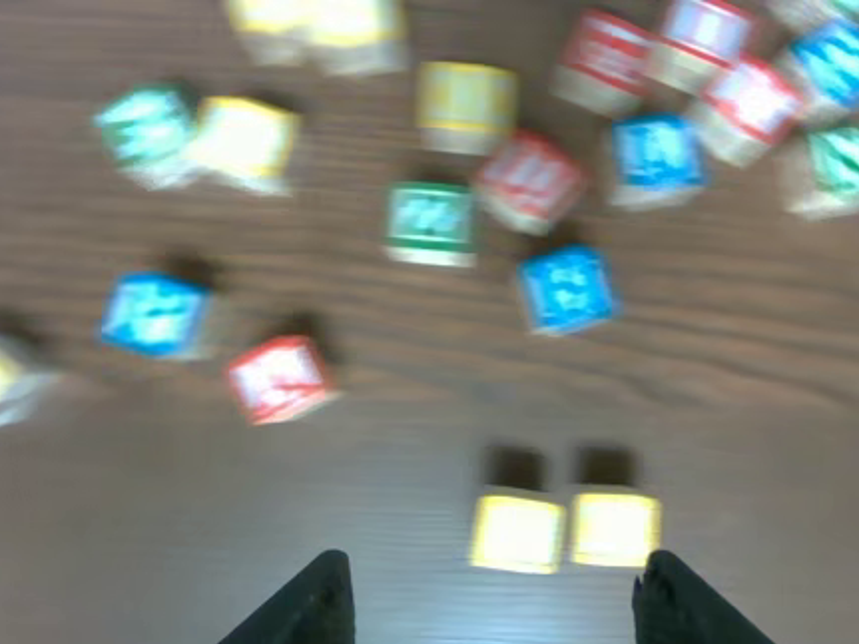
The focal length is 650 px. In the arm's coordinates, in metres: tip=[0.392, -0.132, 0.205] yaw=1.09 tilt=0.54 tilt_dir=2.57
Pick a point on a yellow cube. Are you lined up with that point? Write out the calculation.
Yellow cube: at (517, 539)
Spot straight below the gripper: (461, 468)
Gap right in the image ~ 0.023 m
Gap up in the image ~ -0.027 m
Image right, in the arm's axes = (cos(yaw), sin(yaw)) = (cos(1.09), sin(1.09)) = (0.462, 0.887)
Image up, in the arm's axes = (-sin(yaw), cos(yaw)) = (-0.887, 0.462)
Move = gap right * image right + gap up * image up = 0.023 * (0.462, 0.887) + (-0.027) * (-0.887, 0.462) = (0.035, 0.008) m
Target = tip + move = (0.392, -0.132) + (0.035, 0.008) = (0.427, -0.124) m
Length of the move = sqrt(0.035**2 + 0.008**2) = 0.036 m
Lined up (within 0.02 m)? 0.036 >= 0.02, so no
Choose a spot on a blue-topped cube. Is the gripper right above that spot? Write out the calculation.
Blue-topped cube: at (571, 300)
Spot straight below the gripper: (461, 468)
Gap right in the image ~ 0.045 m
Gap up in the image ~ 0.075 m
Image right, in the arm's axes = (cos(yaw), sin(yaw)) = (cos(1.09), sin(1.09)) = (0.462, 0.887)
Image up, in the arm's axes = (-sin(yaw), cos(yaw)) = (-0.887, 0.462)
Move = gap right * image right + gap up * image up = 0.045 * (0.462, 0.887) + 0.075 * (-0.887, 0.462) = (-0.046, 0.075) m
Target = tip + move = (0.392, -0.132) + (-0.046, 0.075) = (0.346, -0.057) m
Length of the move = sqrt((-0.046)**2 + 0.075**2) = 0.088 m
Lined up (within 0.02 m)? 0.088 >= 0.02, so no
